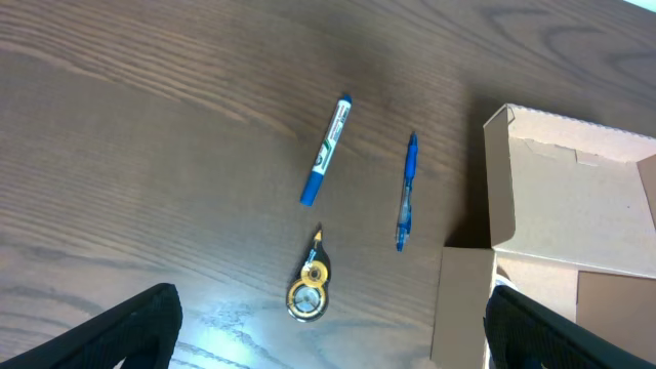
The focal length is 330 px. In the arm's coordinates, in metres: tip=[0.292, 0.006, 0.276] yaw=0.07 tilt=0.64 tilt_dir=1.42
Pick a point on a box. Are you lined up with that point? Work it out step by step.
Box: at (572, 167)
Where the gripper would land if it went straight down: (287, 255)
Error right in the image: about 0.285 m
Error up in the image: about 0.091 m
Image right, in the arm's axes = (cos(yaw), sin(yaw)) = (cos(0.07), sin(0.07)) = (0.998, 0.070)
Image up, in the arm's axes = (-sin(yaw), cos(yaw)) = (-0.070, 0.998)
Move = error right * image right + error up * image up = 0.285 * (0.998, 0.070) + 0.091 * (-0.070, 0.998) = (0.278, 0.111) m
New position = tip + move = (0.292, 0.006) + (0.278, 0.111) = (0.570, 0.117) m
Distance to move = sqrt(0.278^2 + 0.111^2) = 0.299 m
Lined up (within 0.02 m)? 0.299 >= 0.02, so no
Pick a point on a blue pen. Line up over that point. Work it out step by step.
Blue pen: at (404, 227)
Where the gripper would land if it went straight down: (287, 255)
Error right in the image: about 0.137 m
Error up in the image: about 0.033 m
Image right, in the arm's axes = (cos(yaw), sin(yaw)) = (cos(0.07), sin(0.07)) = (0.998, 0.070)
Image up, in the arm's axes = (-sin(yaw), cos(yaw)) = (-0.070, 0.998)
Move = error right * image right + error up * image up = 0.137 * (0.998, 0.070) + 0.033 * (-0.070, 0.998) = (0.134, 0.043) m
New position = tip + move = (0.292, 0.006) + (0.134, 0.043) = (0.426, 0.049) m
Distance to move = sqrt(0.134^2 + 0.043^2) = 0.141 m
Lined up before moving (within 0.02 m)? 0.141 >= 0.02, so no
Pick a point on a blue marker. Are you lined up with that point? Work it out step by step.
Blue marker: at (311, 190)
Where the gripper would land if it went straight down: (287, 255)
Error right in the image: about 0.024 m
Error up in the image: about 0.072 m
Image right, in the arm's axes = (cos(yaw), sin(yaw)) = (cos(0.07), sin(0.07)) = (0.998, 0.070)
Image up, in the arm's axes = (-sin(yaw), cos(yaw)) = (-0.070, 0.998)
Move = error right * image right + error up * image up = 0.024 * (0.998, 0.070) + 0.072 * (-0.070, 0.998) = (0.019, 0.074) m
New position = tip + move = (0.292, 0.006) + (0.019, 0.074) = (0.311, 0.080) m
Distance to move = sqrt(0.019^2 + 0.074^2) = 0.076 m
Lined up (within 0.02 m)? 0.076 >= 0.02, so no
